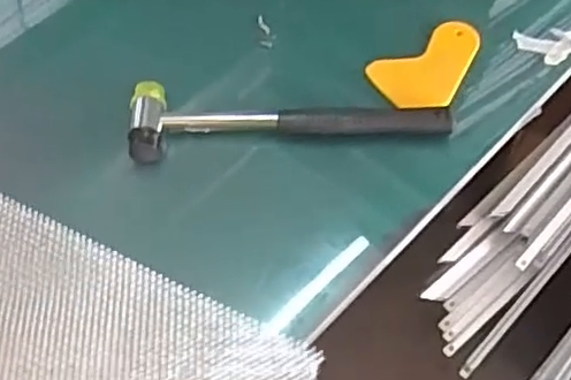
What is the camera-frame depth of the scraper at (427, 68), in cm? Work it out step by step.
Opposite edges: (376, 89), (480, 33)
Real size across the view ≈ 9.6 cm
Apparent size = √((480 - 376)² + (89 - 33)²) = 118 px
Focal length ≈ 710 px
Depth = focal length × real size / apparent size = 710 × 9.6 / 118 = 57.8 cm
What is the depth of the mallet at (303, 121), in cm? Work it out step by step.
Opposite edges: (130, 121), (453, 121)
Real size across the view ≈ 24.5 cm
Apparent size = 453 - 130 = 323 px
Depth = focal length × real size / apparent size = 710 × 24.5 / 323 = 53.9 cm
